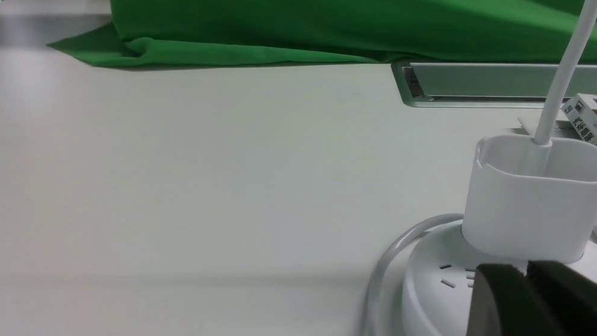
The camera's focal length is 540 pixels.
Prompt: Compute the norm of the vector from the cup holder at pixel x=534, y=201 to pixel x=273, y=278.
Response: 16.0 cm

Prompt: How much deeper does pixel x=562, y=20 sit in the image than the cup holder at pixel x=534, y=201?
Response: 31.5 cm

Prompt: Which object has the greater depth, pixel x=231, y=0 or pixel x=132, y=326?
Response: Pixel x=231, y=0

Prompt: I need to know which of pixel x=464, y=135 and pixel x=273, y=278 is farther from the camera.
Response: Pixel x=464, y=135

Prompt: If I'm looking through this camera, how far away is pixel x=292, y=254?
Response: 35.9 cm

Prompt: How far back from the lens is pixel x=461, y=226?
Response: 33.1 cm

